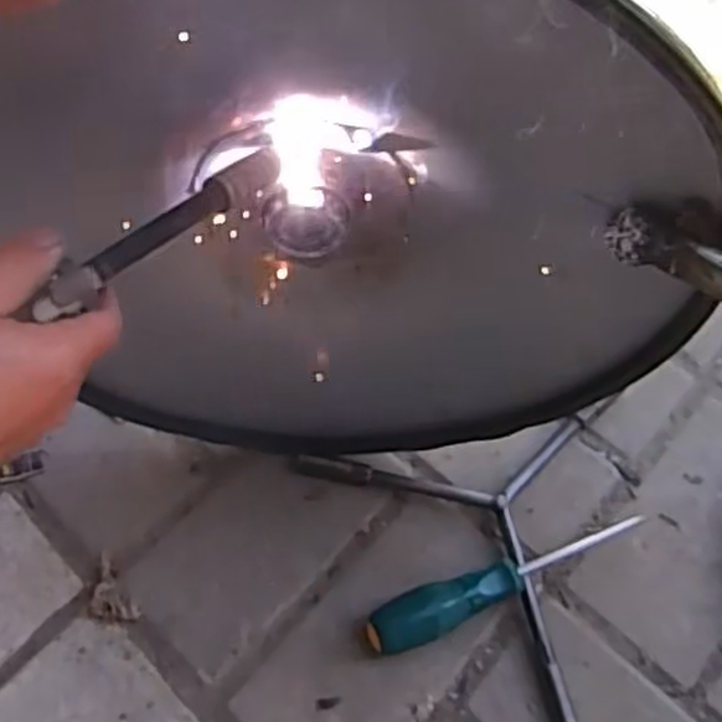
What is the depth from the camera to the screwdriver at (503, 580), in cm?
53.9
